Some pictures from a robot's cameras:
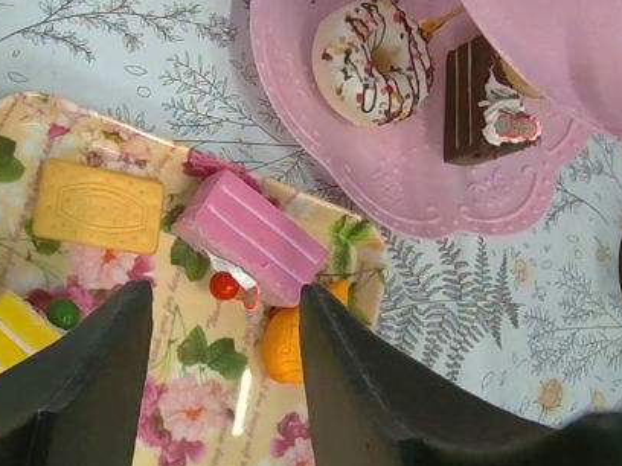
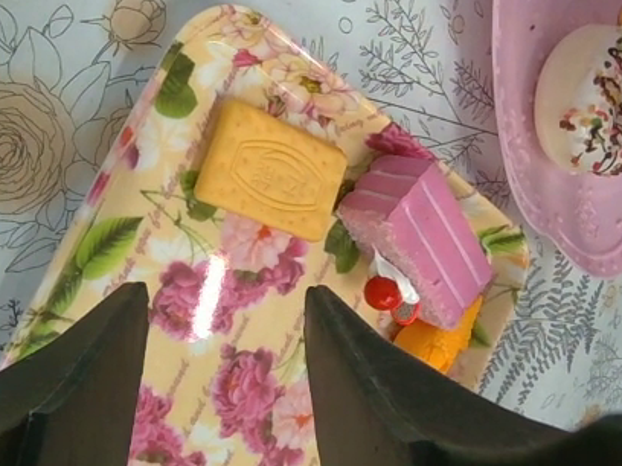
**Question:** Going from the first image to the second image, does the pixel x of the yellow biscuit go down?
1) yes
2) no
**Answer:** 2

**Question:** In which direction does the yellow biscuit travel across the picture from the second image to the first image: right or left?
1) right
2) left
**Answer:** 2

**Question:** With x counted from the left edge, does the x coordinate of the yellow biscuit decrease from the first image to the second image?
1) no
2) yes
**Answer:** 1

